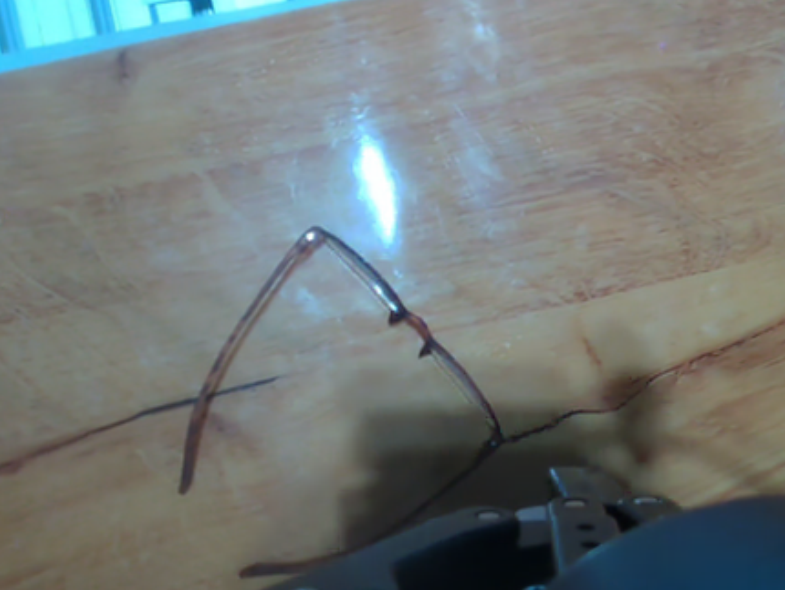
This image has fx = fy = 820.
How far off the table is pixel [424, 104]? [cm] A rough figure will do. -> 0 centimetres
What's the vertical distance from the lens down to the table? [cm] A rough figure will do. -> 40 centimetres
